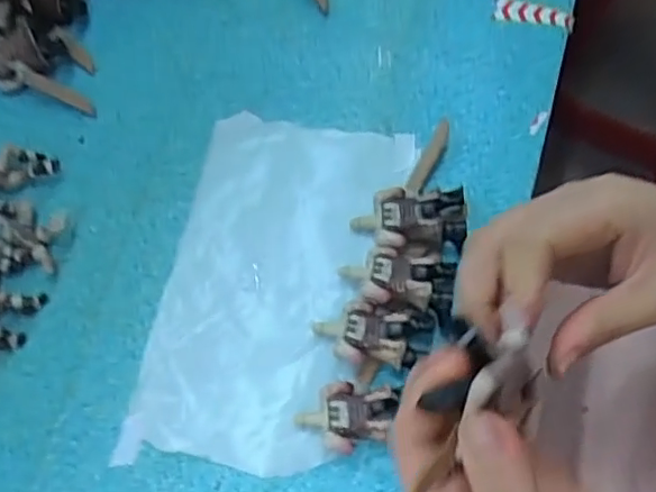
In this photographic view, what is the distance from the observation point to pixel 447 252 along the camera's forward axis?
0.36 m

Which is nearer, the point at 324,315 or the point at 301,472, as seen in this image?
the point at 301,472

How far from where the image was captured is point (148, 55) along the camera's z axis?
1.338ft

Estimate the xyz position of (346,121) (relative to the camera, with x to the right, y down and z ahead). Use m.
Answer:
(0.009, -0.070, 0.390)

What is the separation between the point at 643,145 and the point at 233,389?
86.0cm

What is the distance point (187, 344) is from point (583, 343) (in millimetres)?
194

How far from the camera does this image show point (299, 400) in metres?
0.32

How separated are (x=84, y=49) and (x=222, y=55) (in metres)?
0.08

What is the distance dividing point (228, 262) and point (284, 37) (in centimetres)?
14.8

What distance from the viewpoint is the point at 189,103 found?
0.40 m

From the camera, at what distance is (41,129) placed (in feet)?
1.27

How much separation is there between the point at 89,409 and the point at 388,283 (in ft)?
0.56

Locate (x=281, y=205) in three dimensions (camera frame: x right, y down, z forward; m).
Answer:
(-0.027, -0.021, 0.368)

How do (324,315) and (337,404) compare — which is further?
(324,315)

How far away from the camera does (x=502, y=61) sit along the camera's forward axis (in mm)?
408

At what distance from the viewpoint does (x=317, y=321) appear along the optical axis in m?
0.34

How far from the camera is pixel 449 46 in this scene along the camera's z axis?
1.359ft

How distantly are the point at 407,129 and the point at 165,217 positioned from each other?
0.486ft

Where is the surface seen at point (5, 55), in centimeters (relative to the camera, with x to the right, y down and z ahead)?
(-19.0, -11.0, 38.1)

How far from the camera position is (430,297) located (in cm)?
32.7
